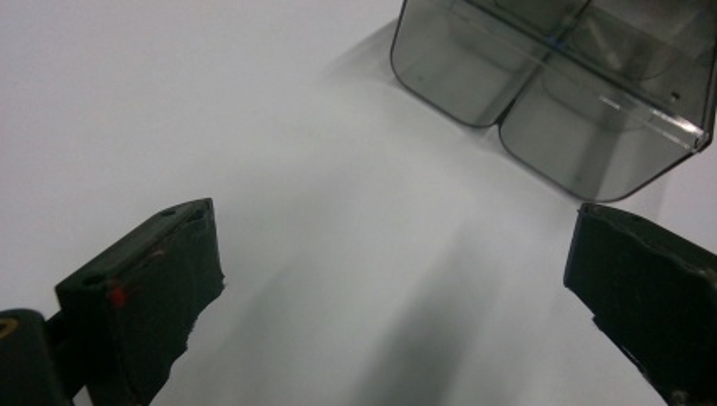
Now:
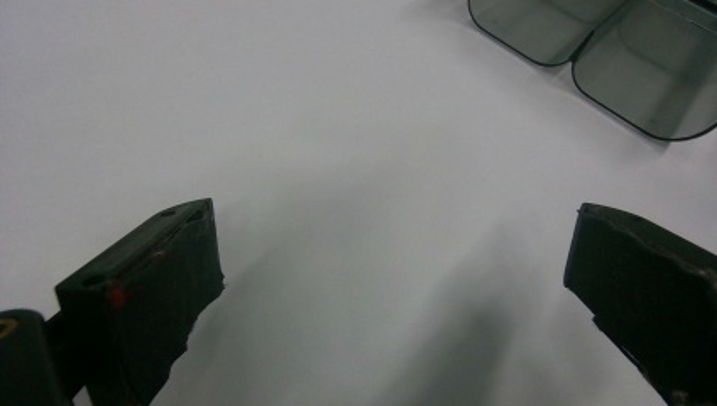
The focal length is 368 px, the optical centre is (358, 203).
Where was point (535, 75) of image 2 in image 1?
[463, 137]
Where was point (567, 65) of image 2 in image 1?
[493, 127]
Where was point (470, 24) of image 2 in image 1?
[395, 83]
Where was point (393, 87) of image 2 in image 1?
[315, 168]
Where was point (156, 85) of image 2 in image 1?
[29, 195]
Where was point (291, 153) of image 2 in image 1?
hidden
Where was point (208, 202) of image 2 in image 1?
on the gripper
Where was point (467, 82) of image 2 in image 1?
[394, 153]
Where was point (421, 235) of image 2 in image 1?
[351, 354]
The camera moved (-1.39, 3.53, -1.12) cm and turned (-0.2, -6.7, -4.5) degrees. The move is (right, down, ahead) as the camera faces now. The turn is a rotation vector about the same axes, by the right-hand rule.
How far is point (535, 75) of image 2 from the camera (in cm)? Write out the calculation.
Same point in image 1: (463, 137)
Lens distortion: small
Without the rotation = (463, 137) rotated by (0.2, 6.7, 4.5) degrees = (517, 143)
Disparity in y = 143 - 75 = 68 px
Pixels from centre = 143 - 203 = -60 px
Depth = (focal length * move down - pixels from centre * move ahead) / disparity = (368 * 3.53 - (-60) * (-1.12)) / 68 = (1299.04 - 67.2) / 68 = 1231.84 / 68 = 18.1 cm
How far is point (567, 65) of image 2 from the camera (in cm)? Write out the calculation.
Same point in image 1: (493, 127)
Lens distortion: small
Without the rotation = (493, 127) rotated by (0.2, 6.7, 4.5) degrees = (550, 135)
Disparity in y = 135 - 65 = 70 px
Pixels from centre = 135 - 203 = -68 px
Depth = (focal length * move down - pixels from centre * move ahead) / disparity = (368 * 3.53 - (-68) * (-1.12)) / 70 = (1299.04 - 76.16) / 70 = 1222.88 / 70 = 17.5 cm
